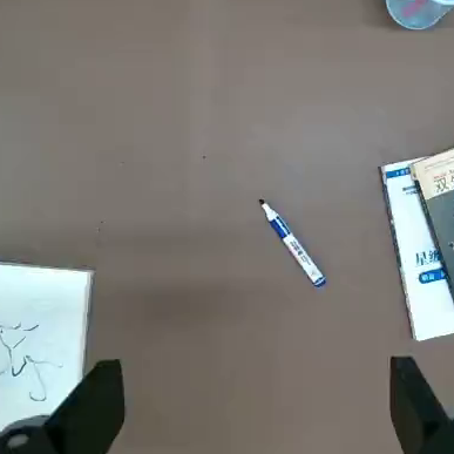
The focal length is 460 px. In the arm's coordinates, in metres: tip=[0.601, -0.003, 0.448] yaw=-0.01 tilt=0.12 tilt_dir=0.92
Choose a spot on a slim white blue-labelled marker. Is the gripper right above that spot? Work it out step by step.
Slim white blue-labelled marker: pixel (296, 246)
Spot straight below the gripper: (256, 236)
Offset right in the picture ≈ 0.050 m
Offset up in the picture ≈ -0.014 m
Picture right, in the arm's axes = (cos(yaw), sin(yaw)) = (cos(-0.01), sin(-0.01)) = (1.000, -0.010)
Picture up, in the arm's axes = (-sin(yaw), cos(yaw)) = (0.010, 1.000)
Move = offset right × picture right + offset up × picture up = 0.050 × (1.000, -0.010) + (-0.014) × (0.010, 1.000) = (0.050, -0.015) m
Goal = tip + move = (0.601, -0.003) + (0.050, -0.015) = (0.651, -0.018) m
Distance to move = √(0.050² + (-0.015)²) = 0.052 m
Lined up (within 0.02 m)? 0.052 ≥ 0.02, so no
